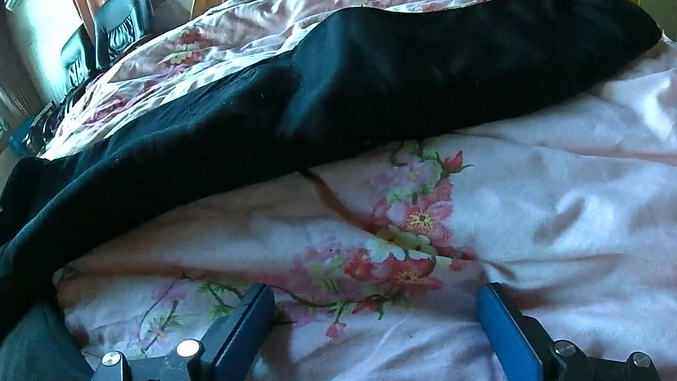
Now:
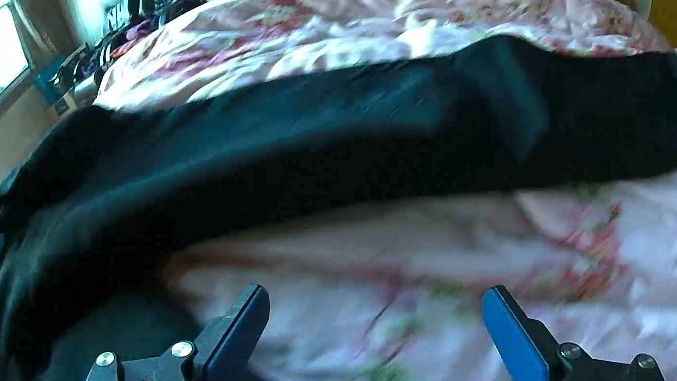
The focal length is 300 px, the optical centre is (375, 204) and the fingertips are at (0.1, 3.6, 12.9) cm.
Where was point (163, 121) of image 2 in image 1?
[75, 165]
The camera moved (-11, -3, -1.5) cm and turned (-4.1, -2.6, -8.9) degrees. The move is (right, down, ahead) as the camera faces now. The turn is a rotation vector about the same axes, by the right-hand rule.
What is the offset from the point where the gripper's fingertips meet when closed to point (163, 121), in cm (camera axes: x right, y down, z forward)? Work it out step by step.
Match in image 1: (75, 165)
Lens distortion: too large to triangulate
Depth ≈ 22.7 cm
Right of the camera ≈ -20.3 cm
Down from the camera ≈ -7.9 cm
From the fingertips = (right, down, depth) − fingertips = (-20.3, -7.9, 22.7) − (0.1, 3.6, 12.9) = (-20.4, -11.5, 9.8) cm
Would the fingertips close on that exact spot? no
